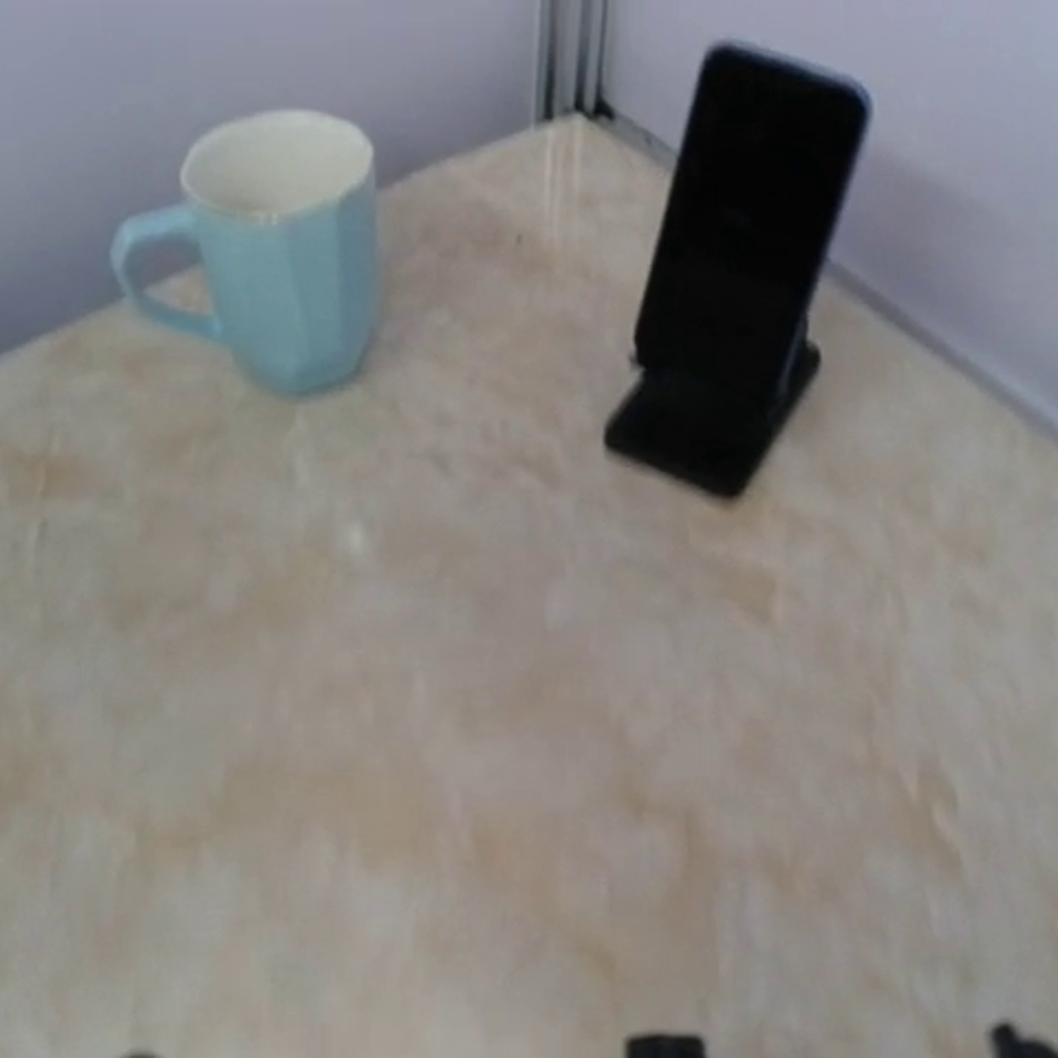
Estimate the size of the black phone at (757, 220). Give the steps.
Real size ~ 18.5 cm
Opposite edges: (690, 482), (798, 61)
Size in pixels = sqrt((798 - 690)**2 + (482 - 61)**2) = 435 px
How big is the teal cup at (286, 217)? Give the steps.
Real size ~ 11.5 cm
Opposite edges: (214, 341), (342, 123)
Size in pixels = sqrt((342 - 214)**2 + (341 - 123)**2) = 253 px
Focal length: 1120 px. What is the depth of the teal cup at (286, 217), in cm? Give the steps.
Depth = focal length * real size / size in pixels = 1120 * 11.5 / 253 = 50.9 cm
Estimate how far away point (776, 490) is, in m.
0.505
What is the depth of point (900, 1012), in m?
0.356
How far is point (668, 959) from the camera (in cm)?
36.5
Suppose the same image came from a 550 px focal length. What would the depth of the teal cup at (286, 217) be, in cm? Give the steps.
Depth = focal length * real size / size in pixels = 550 * 11.5 / 253 = 25.0 cm
